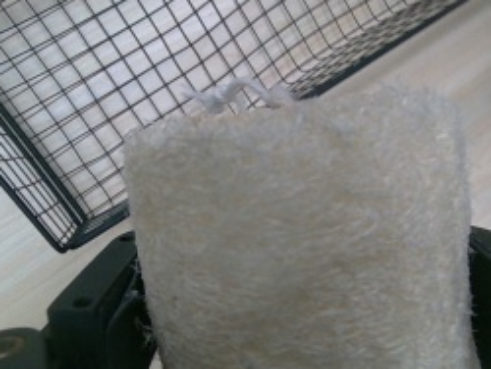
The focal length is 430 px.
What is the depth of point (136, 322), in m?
0.08
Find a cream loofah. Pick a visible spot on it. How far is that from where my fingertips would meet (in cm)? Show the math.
Where the fingertips would meet: pixel (303, 254), depth ≈ 11.4 cm
Cream loofah: pixel (299, 201), depth ≈ 6.3 cm
Forward = object depth - fingertip depth = 6.3 - 11.4 = -5.1 cm
Right of the fingertips ≈ -0.5 cm
Down from the fingertips ≈ -1.1 cm
Distance = √(forward² + right² + down²) = √((-5.1)² + (-0.5)² + (-1.1)²) = 5.2 cm
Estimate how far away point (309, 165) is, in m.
0.06
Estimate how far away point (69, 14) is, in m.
0.23
